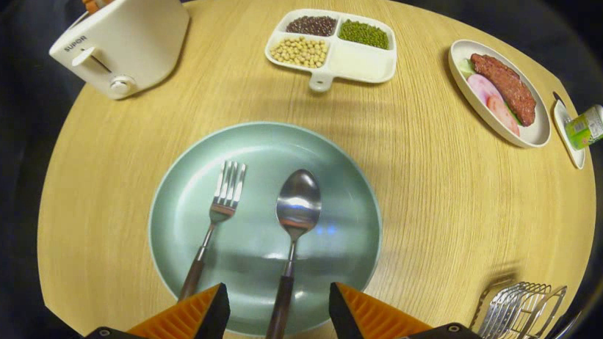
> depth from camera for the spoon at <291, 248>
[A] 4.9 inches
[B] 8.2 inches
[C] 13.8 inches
[B]
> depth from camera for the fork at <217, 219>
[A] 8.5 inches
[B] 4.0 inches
[A]
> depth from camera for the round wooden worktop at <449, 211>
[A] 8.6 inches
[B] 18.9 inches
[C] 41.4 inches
[A]
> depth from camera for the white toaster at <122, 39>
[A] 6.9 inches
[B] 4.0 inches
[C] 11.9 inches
[A]
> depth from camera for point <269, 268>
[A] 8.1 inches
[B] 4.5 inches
[A]
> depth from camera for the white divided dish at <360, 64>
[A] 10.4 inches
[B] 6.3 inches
[A]
